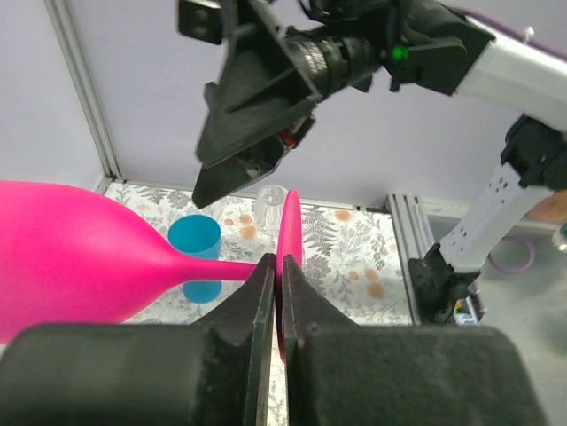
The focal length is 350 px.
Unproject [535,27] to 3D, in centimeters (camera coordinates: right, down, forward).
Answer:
(44.9, -34.2, 61.3)

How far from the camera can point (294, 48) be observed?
259mm

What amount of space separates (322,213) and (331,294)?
0.228 m

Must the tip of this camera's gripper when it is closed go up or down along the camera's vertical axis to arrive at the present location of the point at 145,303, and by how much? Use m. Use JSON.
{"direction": "down", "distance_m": 0.022}

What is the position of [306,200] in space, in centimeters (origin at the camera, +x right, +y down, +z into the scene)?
(5.4, -4.5, 89.9)

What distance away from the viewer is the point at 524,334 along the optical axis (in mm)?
679

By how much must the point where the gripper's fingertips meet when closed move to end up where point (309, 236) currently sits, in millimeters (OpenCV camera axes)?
(58, 25, 652)

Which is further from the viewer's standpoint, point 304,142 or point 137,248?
point 304,142

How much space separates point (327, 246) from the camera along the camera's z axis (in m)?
0.787

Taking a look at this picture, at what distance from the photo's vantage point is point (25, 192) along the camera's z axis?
15.3 centimetres

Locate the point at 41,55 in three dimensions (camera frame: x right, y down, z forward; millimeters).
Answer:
(-444, -294, 618)

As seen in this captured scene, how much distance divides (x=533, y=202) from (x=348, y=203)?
1.696 ft

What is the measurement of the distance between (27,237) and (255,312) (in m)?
0.113

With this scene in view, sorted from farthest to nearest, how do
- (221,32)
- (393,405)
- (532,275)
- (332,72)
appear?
(532,275) > (221,32) > (332,72) > (393,405)

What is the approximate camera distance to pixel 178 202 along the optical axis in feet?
2.744

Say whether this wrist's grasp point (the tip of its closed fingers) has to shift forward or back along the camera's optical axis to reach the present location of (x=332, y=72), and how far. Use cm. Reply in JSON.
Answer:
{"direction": "forward", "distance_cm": 12.6}

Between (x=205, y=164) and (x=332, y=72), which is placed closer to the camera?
(x=205, y=164)

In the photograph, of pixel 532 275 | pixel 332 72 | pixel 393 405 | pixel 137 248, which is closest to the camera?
pixel 393 405

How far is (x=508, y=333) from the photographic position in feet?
2.220

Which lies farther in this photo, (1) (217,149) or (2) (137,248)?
(1) (217,149)

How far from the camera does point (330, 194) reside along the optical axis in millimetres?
933

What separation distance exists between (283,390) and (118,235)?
19.65 inches

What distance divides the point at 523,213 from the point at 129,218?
52.1 centimetres

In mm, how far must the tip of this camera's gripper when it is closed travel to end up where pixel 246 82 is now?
125

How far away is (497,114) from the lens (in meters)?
0.750

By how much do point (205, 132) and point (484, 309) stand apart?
0.709m

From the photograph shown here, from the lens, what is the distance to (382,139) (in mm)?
806
